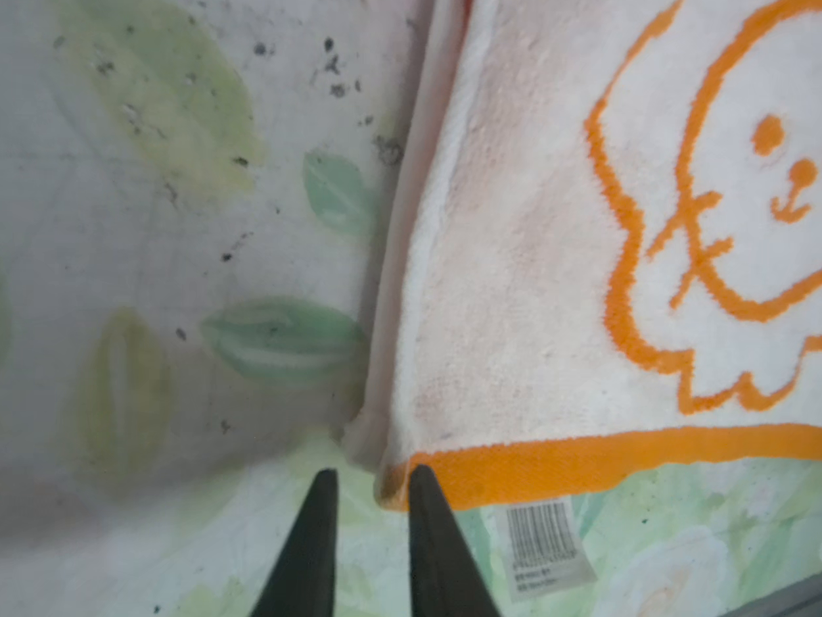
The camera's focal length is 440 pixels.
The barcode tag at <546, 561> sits 101 millimeters from the gripper's fingertips.
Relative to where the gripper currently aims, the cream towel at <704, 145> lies 89 millimeters to the right and 57 millimeters up.
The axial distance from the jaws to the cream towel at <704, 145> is 54 millimeters.
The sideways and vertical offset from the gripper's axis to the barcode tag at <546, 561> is 61 millimeters to the right and 75 millimeters down.
